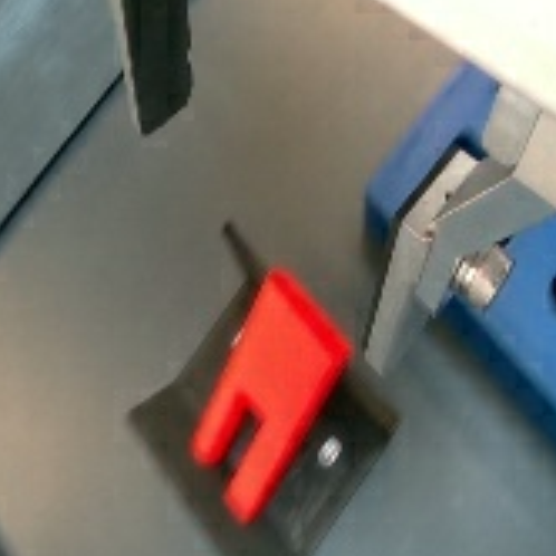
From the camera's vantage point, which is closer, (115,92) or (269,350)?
(269,350)

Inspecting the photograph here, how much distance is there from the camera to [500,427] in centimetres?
31.3

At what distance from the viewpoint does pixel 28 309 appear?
0.375m

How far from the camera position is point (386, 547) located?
1.005ft

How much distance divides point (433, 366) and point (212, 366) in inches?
5.45

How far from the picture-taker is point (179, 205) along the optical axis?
1.235ft

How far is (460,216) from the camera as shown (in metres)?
0.107

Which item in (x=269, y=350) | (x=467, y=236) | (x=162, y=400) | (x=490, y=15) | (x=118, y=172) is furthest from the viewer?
(x=118, y=172)

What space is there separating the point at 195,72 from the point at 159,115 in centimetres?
25.2

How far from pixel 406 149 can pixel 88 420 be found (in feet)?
0.804

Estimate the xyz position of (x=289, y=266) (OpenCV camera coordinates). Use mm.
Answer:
(7, -6, 355)

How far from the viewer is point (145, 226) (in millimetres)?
376

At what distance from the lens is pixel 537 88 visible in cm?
8.0

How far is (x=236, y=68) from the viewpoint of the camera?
396 mm

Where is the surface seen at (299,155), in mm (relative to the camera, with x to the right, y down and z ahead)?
(15, -64, 372)

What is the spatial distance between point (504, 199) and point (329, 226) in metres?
0.258

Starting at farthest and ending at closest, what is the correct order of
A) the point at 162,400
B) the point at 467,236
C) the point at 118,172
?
the point at 118,172 > the point at 162,400 > the point at 467,236

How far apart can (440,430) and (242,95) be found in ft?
0.728

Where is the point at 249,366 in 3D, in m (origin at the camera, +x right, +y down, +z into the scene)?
(-0.016, 0.036, 0.281)

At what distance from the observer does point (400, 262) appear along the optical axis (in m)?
0.121

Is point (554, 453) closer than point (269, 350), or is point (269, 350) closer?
point (269, 350)

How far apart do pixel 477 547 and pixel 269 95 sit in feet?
0.856

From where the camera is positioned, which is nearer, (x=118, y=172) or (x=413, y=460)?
(x=413, y=460)
